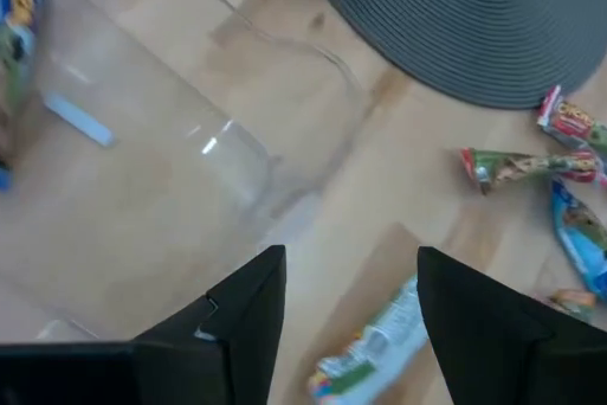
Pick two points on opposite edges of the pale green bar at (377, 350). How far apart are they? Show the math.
Real span: about 3.2 cm
Endpoints: (361, 334), (399, 374)
Span in the image = sqrt((399 - 361)^2 + (374 - 334)^2) = 55 px
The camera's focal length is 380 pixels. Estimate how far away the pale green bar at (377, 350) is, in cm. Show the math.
Depth = focal length * real span / span in the image = 380 * 3.2 / 55 = 22.1 cm
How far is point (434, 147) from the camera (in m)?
0.295
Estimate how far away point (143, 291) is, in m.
0.215
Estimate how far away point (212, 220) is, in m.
0.234
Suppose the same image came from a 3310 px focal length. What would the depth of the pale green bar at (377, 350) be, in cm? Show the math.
Depth = focal length * real span / span in the image = 3310 * 3.2 / 55 = 192.6 cm
